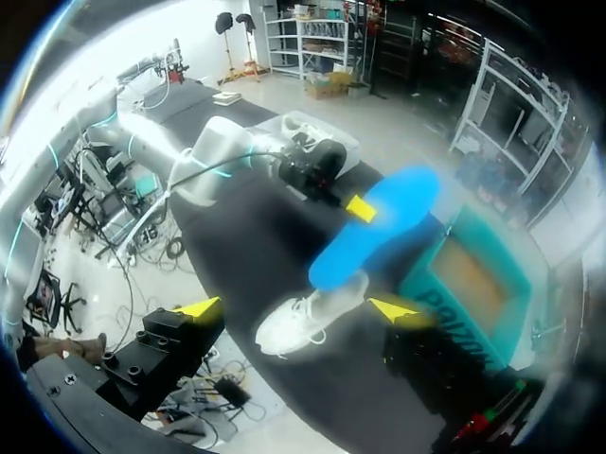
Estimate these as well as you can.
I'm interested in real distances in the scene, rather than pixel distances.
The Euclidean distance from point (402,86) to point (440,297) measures 16.1 feet.
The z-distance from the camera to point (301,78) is 11.0 feet.
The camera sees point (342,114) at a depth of 8.0 feet.
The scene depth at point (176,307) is 3.8 feet.
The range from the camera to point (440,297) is 1.1 feet.
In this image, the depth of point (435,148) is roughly 6.6 feet.
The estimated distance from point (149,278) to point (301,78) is 14.3 feet.
